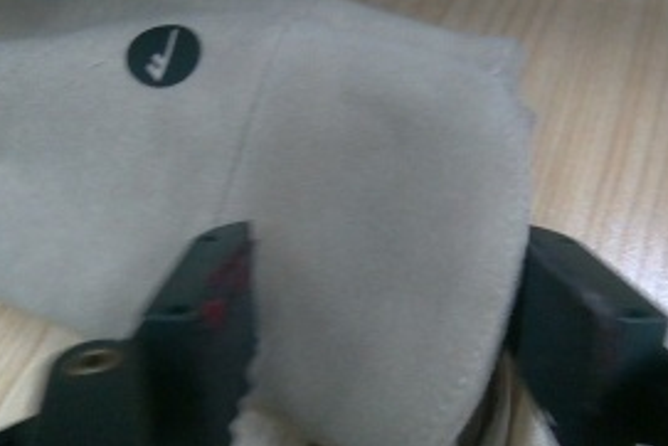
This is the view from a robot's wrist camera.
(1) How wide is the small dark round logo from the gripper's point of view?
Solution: 0.6 inches
